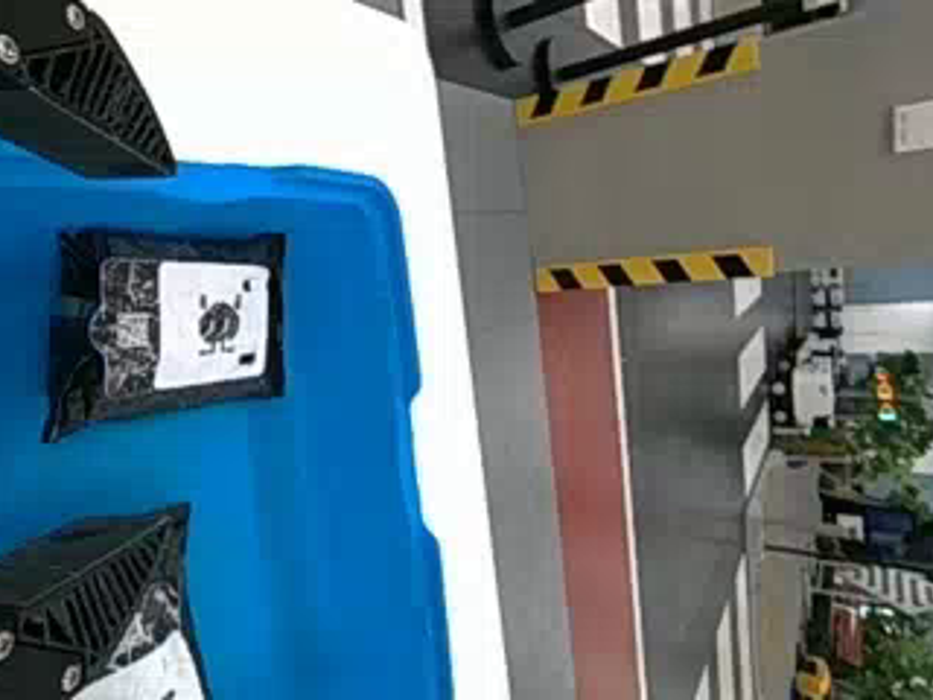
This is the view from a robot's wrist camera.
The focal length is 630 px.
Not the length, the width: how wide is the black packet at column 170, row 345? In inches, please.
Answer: 2.9
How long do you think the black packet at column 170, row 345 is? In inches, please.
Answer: 4.2
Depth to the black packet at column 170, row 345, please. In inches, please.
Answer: 10.5
